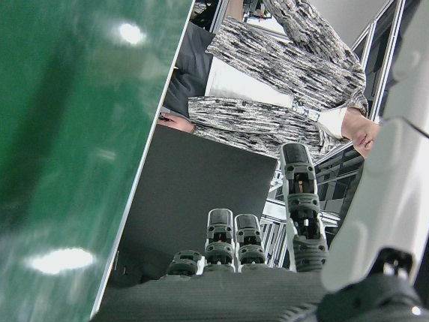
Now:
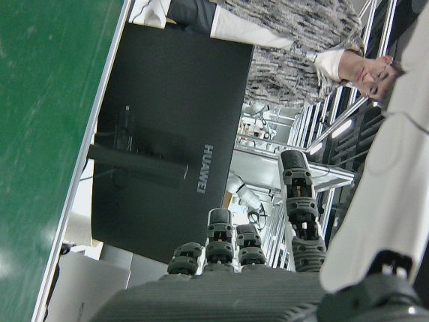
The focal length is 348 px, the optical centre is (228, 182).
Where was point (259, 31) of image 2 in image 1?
[258, 86]
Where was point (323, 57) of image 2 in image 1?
[326, 116]
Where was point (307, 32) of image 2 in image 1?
[308, 89]
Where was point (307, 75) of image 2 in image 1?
[309, 133]
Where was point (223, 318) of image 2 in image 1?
on the gripper
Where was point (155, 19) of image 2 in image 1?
hidden
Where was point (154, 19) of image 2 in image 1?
hidden
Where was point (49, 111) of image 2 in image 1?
out of view
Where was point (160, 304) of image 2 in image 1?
on the gripper
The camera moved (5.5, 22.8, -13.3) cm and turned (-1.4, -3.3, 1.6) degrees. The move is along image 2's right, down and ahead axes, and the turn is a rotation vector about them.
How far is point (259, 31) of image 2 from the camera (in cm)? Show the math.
In image 1: (258, 86)
Lens distortion: small
Without the rotation = (258, 86) rotated by (1.4, 3.3, -1.6) degrees = (276, 75)
Parallax in y = 75 - 31 = 44 px
Pixels from centre = 75 - 182 = -107 px
Depth = (focal length * move down - pixels from centre * move ahead) / parallax = (348 * 22.8 - (-107) * (-13.3)) / 44 = (7934.4 - 1423.1) / 44 = 6511.3 / 44 = 148.0 cm
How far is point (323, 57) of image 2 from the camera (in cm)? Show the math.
In image 1: (326, 116)
Lens distortion: small
Without the rotation = (326, 116) rotated by (1.4, 3.3, -1.6) degrees = (347, 103)
Parallax in y = 103 - 57 = 46 px
Pixels from centre = 103 - 182 = -79 px
Depth = (focal length * move down - pixels from centre * move ahead) / parallax = (348 * 22.8 - (-79) * (-13.3)) / 46 = (7934.4 - 1050.7) / 46 = 6883.7 / 46 = 149.6 cm
